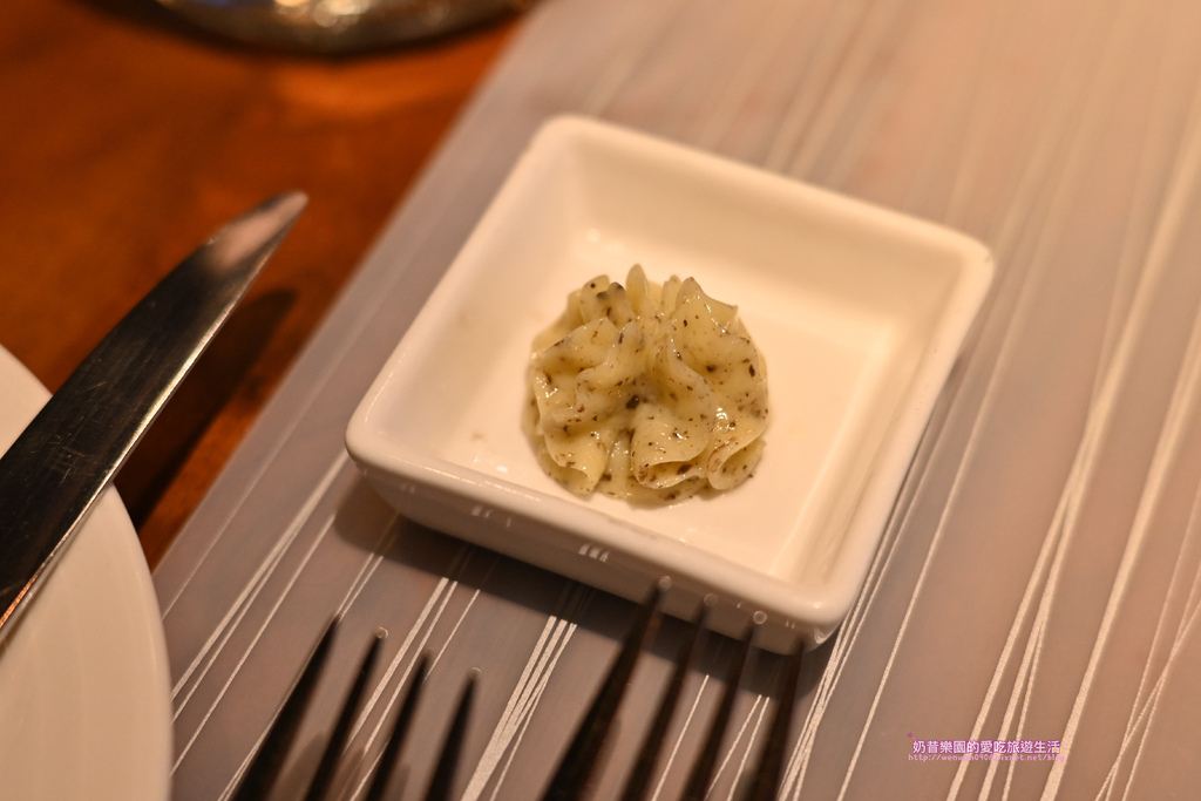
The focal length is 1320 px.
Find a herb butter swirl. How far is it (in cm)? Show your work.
Position in the image: (648, 392)
Edges: (530, 370), (765, 413)
Size in the image = √((765 − 530)² + (413 − 370)²) = 239 px
Physical size ≈ 3.5 cm
Distance = focal length × physical size / size in the image = 1320 × 3.5 / 239 = 19.3 cm
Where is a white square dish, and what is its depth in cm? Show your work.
Position in the image: (789, 294)
Edges: (366, 395), (952, 361)
Size in the image = √((952 − 366)² + (395 − 361)²) = 587 px
Physical size ≈ 8.9 cm
Distance = focal length × physical size / size in the image = 1320 × 8.9 / 587 = 20.0 cm
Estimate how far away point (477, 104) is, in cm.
25.3
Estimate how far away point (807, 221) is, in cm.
21.0
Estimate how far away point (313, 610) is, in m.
0.186
